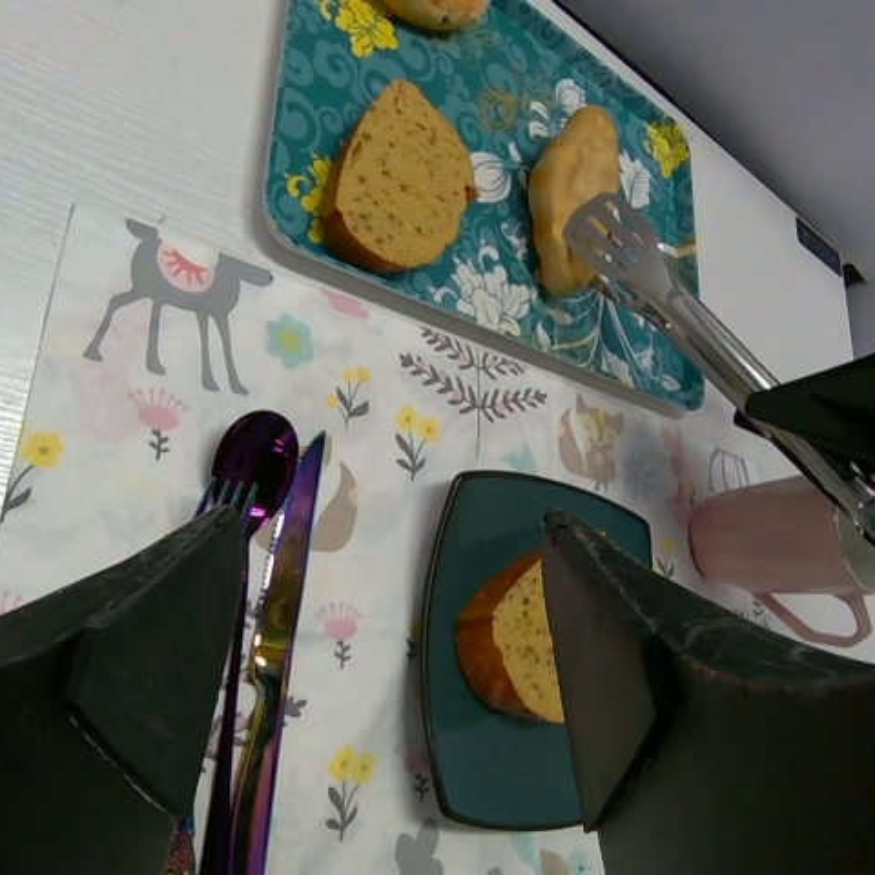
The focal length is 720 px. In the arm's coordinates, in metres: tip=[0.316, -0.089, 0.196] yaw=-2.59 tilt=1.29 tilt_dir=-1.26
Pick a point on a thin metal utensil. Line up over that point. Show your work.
Thin metal utensil: pixel (609, 236)
Going straight down, the gripper lands at: (118, 594)
Error right in the image ≈ 0.233 m
Error up in the image ≈ 0.223 m
Image right, in the arm's axes = (cos(yaw), sin(yaw)) = (cos(-2.59), sin(-2.59)) = (-0.852, -0.524)
Image up, in the arm's axes = (-sin(yaw), cos(yaw)) = (0.524, -0.852)
Move = error right * image right + error up * image up = 0.233 * (-0.852, -0.524) + 0.223 * (0.524, -0.852) = (-0.082, -0.312) m
New position = tip + move = (0.316, -0.089) + (-0.082, -0.312) = (0.234, -0.401) m
Distance to move = sqrt((-0.082)^2 + (-0.312)^2) = 0.323 m
Lined up already (within 0.02 m)? 0.323 >= 0.02, so no
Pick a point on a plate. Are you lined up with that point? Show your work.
Plate: pixel (500, 766)
Going straight down, the gripper lands at: (118, 594)
Error right in the image ≈ 0.193 m
Error up in the image ≈ -0.073 m
Image right, in the arm's axes = (cos(yaw), sin(yaw)) = (cos(-2.59), sin(-2.59)) = (-0.852, -0.524)
Image up, in the arm's axes = (-sin(yaw), cos(yaw)) = (0.524, -0.852)
Move = error right * image right + error up * image up = 0.193 * (-0.852, -0.524) + (-0.073) * (0.524, -0.852) = (-0.203, -0.039) m
New position = tip + move = (0.316, -0.089) + (-0.203, -0.039) = (0.113, -0.128) m
Distance to move = sqrt((-0.203)^2 + (-0.039)^2) = 0.207 m
Lined up (within 0.02 m)? 0.207 >= 0.02, so no
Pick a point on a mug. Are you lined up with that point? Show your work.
Mug: pixel (768, 538)
Going straight down, the gripper lands at: (118, 594)
Error right in the image ≈ 0.389 m
Error up in the image ≈ 0.059 m
Image right, in the arm's axes = (cos(yaw), sin(yaw)) = (cos(-2.59), sin(-2.59)) = (-0.852, -0.524)
Image up, in the arm's axes = (-sin(yaw), cos(yaw)) = (0.524, -0.852)
Move = error right * image right + error up * image up = 0.389 * (-0.852, -0.524) + 0.059 * (0.524, -0.852) = (-0.301, -0.254) m
New position = tip + move = (0.316, -0.089) + (-0.301, -0.254) = (0.015, -0.343) m
Distance to move = sqrt((-0.301)^2 + (-0.254)^2) = 0.394 m
Lined up (within 0.02 m)? 0.394 >= 0.02, so no
